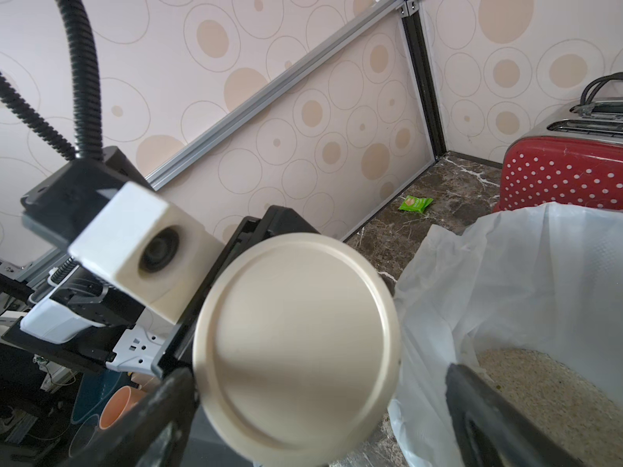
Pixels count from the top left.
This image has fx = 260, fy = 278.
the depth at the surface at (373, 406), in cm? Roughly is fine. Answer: 9
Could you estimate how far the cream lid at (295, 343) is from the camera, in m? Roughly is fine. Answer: 0.10
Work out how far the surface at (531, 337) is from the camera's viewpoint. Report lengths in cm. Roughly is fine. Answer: 34
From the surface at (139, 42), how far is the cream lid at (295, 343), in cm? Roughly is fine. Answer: 60
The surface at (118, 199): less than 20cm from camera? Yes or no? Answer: yes
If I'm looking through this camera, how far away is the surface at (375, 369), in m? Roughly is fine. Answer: 0.09
